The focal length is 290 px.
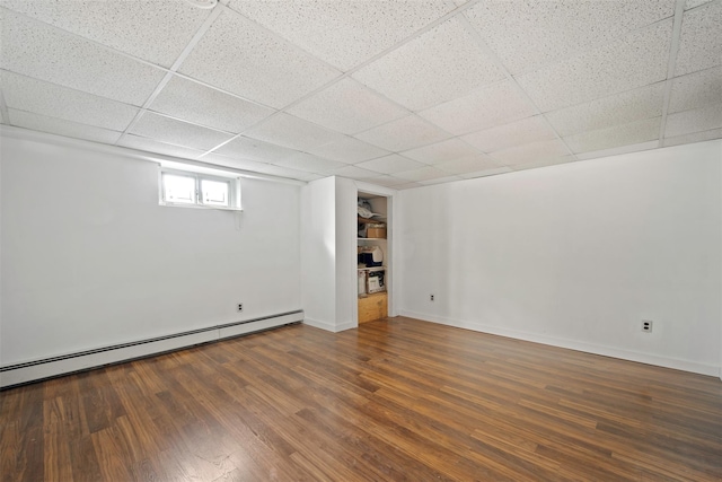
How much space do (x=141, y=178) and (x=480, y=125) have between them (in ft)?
12.1

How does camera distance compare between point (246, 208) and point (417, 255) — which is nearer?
point (246, 208)

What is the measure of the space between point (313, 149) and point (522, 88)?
2.03 meters

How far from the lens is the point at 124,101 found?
2.09m

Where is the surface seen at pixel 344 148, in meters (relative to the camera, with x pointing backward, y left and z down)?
(-3.09, 0.18, -1.00)

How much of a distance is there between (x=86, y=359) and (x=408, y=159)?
4090 millimetres

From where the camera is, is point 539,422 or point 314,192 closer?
point 539,422

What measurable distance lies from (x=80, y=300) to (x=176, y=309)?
2.91 ft

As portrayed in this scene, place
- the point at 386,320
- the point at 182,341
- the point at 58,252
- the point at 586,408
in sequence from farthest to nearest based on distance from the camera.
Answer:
the point at 386,320
the point at 182,341
the point at 58,252
the point at 586,408

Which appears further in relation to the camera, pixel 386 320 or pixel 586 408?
pixel 386 320

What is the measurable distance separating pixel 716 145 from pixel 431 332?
3.67 metres

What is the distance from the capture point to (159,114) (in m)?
2.31

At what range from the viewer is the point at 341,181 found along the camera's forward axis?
443 cm

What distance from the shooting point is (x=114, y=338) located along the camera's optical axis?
10.3ft

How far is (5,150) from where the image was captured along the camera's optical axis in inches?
103

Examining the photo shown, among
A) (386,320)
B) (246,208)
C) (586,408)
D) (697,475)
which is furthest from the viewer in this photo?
(386,320)

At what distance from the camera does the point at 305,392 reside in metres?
2.53

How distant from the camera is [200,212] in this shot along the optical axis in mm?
3812

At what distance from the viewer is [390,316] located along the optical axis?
5266 mm

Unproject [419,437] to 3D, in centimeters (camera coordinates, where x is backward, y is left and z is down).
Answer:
(-193, -39, 132)

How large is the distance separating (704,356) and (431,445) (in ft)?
10.3

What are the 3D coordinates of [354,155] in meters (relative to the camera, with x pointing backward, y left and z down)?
(-3.32, 0.07, -0.99)

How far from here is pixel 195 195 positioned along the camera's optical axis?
3.87 metres
